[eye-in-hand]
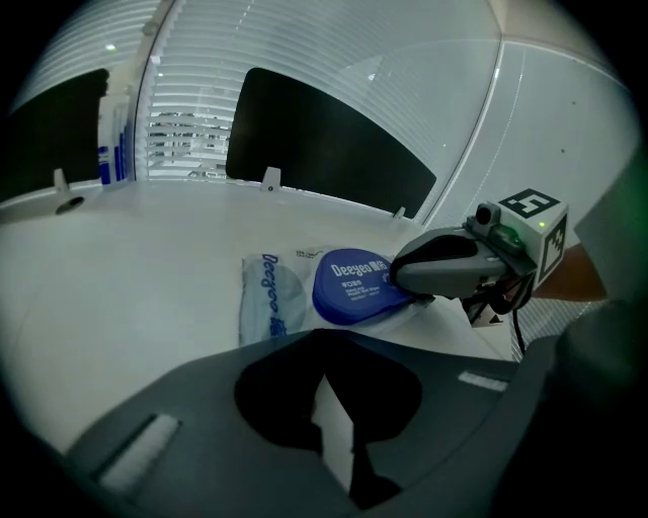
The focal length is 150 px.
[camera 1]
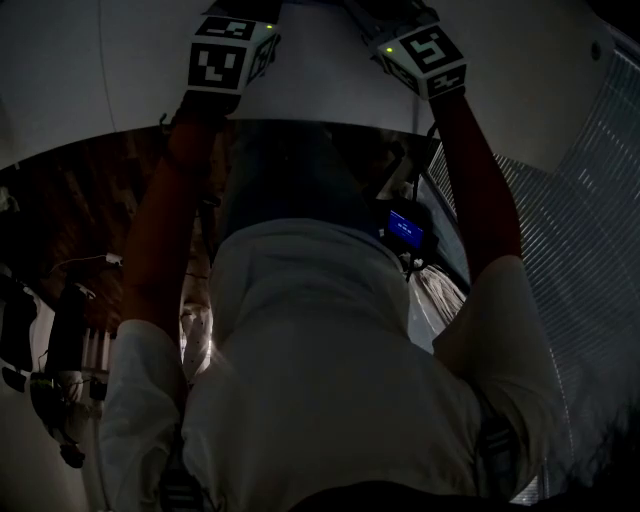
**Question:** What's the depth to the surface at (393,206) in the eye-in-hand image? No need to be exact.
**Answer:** Around 58 centimetres

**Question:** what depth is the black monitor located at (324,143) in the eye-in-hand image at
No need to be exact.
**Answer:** Around 31 centimetres

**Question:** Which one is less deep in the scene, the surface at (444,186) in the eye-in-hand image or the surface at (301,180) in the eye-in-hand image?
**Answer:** The surface at (301,180) in the eye-in-hand image

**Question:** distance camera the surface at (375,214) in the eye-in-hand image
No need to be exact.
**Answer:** Around 51 centimetres

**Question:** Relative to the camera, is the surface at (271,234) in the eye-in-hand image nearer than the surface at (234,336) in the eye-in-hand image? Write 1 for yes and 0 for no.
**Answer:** 0

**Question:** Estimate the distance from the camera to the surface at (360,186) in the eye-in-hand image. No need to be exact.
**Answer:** Around 45 centimetres

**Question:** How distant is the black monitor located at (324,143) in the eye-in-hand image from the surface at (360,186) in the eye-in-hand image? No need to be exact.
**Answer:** Around 18 centimetres

